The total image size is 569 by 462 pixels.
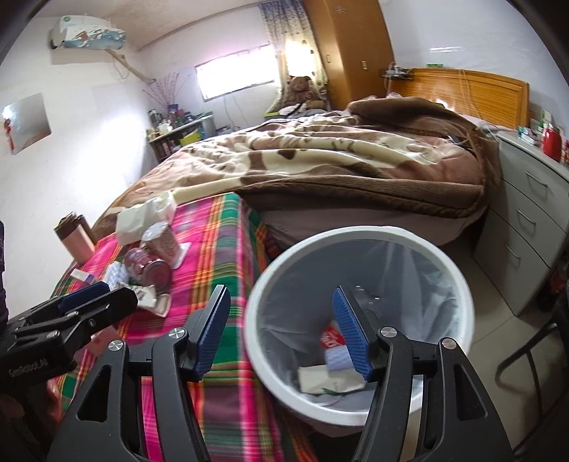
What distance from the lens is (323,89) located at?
2.084 m

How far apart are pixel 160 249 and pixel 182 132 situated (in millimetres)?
2438

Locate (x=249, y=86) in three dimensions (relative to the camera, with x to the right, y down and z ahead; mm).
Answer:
(-348, -1781, 2158)

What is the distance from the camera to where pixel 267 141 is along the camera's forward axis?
0.886 m

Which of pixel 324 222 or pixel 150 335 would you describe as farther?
pixel 324 222

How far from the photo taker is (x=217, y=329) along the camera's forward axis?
9.3 centimetres

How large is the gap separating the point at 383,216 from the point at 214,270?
0.423 metres

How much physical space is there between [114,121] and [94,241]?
1859mm

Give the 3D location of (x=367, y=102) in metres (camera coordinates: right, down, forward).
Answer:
(0.449, -0.682, 0.896)

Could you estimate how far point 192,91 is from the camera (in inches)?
82.62

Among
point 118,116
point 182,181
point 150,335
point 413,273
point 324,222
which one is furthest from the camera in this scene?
point 118,116

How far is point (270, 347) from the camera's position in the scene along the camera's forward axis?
0.213 m

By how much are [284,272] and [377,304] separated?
5.07 inches

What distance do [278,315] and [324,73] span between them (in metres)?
2.606

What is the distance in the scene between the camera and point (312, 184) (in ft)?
1.641

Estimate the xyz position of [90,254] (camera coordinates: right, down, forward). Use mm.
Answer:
(-517, 49, 434)

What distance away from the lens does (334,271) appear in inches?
11.62

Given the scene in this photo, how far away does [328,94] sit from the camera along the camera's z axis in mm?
2123

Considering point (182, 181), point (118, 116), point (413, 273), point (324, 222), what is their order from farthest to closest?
point (118, 116)
point (182, 181)
point (324, 222)
point (413, 273)

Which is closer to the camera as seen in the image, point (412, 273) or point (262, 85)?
point (412, 273)

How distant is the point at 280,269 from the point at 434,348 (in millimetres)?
211

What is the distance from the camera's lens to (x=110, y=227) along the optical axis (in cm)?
62.5

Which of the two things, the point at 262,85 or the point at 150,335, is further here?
the point at 262,85
